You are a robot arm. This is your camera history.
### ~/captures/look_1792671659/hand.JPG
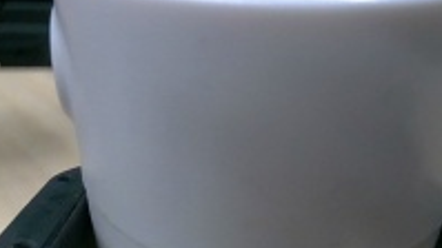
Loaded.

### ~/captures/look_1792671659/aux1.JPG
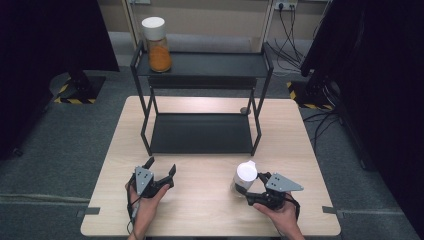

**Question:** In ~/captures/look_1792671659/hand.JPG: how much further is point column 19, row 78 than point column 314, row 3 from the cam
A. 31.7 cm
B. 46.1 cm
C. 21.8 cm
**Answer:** B

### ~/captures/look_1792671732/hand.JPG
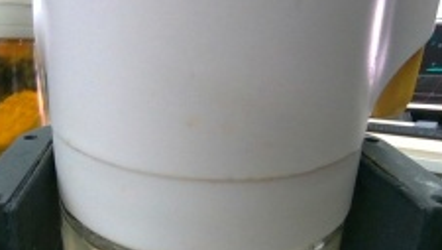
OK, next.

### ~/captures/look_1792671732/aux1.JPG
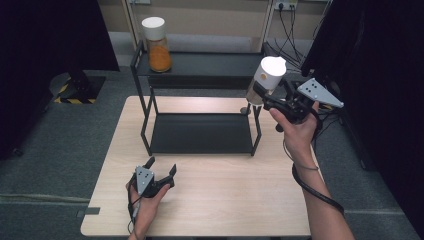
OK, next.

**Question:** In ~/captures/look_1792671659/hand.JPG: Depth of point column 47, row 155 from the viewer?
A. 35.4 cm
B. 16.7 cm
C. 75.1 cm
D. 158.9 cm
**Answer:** A

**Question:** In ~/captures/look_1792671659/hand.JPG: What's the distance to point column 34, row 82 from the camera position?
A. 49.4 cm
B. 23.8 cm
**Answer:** A

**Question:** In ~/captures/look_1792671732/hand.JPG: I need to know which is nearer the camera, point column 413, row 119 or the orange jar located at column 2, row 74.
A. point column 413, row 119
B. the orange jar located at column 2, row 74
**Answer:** B

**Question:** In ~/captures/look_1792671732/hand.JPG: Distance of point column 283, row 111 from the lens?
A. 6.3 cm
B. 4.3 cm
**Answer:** A

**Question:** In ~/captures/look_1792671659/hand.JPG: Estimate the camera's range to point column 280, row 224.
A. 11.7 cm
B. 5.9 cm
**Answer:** B

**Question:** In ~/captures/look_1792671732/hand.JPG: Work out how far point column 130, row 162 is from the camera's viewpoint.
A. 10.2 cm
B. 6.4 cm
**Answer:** B

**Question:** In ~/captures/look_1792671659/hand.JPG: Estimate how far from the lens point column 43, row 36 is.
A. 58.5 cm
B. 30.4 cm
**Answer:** B

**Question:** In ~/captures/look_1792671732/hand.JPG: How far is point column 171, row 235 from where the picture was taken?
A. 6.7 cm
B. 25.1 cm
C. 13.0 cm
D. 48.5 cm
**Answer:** A

